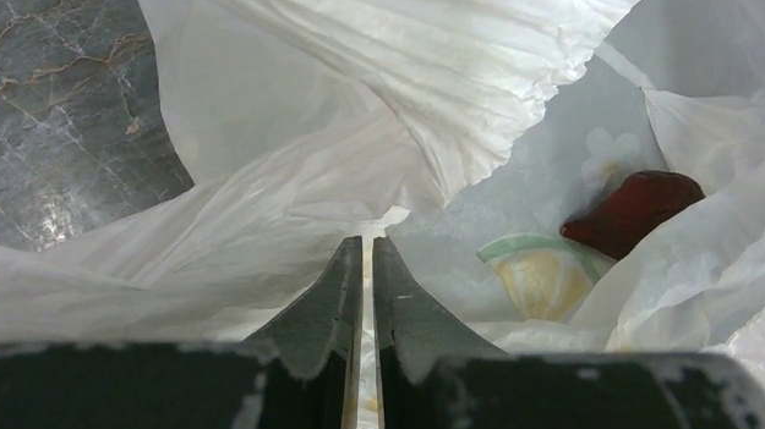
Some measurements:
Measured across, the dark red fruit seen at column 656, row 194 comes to 2.5 cm.
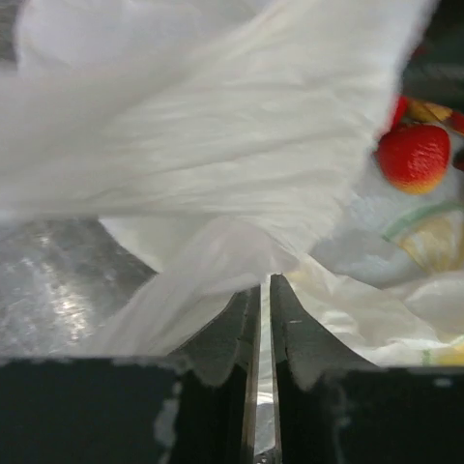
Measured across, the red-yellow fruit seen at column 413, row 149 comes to 3.6 cm.
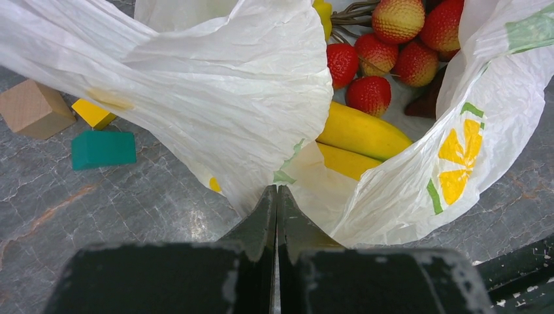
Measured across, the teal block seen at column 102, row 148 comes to 2.7 cm.
